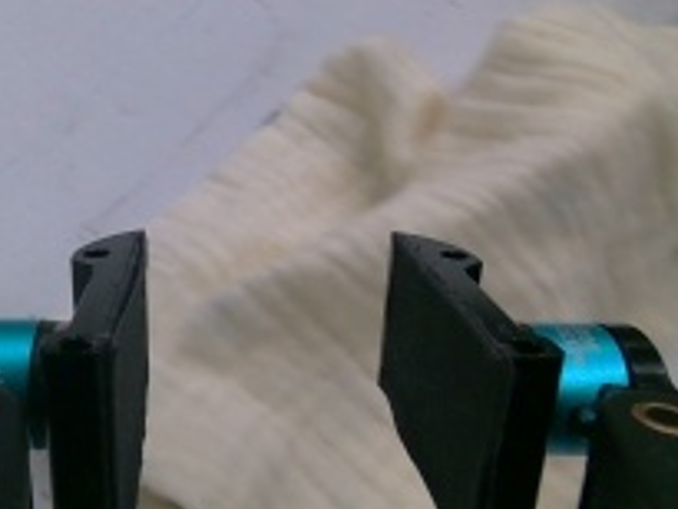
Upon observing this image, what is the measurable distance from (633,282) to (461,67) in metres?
0.107

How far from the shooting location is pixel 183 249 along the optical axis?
20.2cm

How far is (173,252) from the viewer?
20.1cm

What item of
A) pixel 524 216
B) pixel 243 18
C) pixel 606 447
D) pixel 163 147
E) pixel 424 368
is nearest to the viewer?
pixel 606 447

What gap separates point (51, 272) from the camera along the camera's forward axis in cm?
19.1

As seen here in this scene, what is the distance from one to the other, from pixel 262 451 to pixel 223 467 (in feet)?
0.035

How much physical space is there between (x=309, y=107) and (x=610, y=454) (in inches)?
7.78

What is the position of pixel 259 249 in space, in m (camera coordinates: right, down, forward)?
(-0.024, -0.001, 0.209)

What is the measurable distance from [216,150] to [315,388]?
0.310 ft

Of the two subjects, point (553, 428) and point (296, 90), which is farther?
point (296, 90)

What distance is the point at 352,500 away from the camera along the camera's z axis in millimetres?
171

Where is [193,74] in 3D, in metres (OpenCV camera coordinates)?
(-0.052, -0.065, 0.253)

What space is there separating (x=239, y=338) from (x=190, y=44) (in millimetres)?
135

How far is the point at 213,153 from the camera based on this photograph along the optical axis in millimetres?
234

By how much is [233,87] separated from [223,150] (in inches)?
1.26

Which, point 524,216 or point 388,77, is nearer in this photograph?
point 524,216

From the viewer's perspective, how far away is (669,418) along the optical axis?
7.5 centimetres

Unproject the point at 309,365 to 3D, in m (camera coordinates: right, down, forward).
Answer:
(-0.008, 0.027, 0.180)

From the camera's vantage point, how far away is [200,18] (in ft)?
0.890

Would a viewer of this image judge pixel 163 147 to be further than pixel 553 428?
Yes

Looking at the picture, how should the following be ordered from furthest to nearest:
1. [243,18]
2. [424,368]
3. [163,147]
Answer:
[243,18], [163,147], [424,368]

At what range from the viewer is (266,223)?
0.217m

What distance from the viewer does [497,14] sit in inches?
12.51
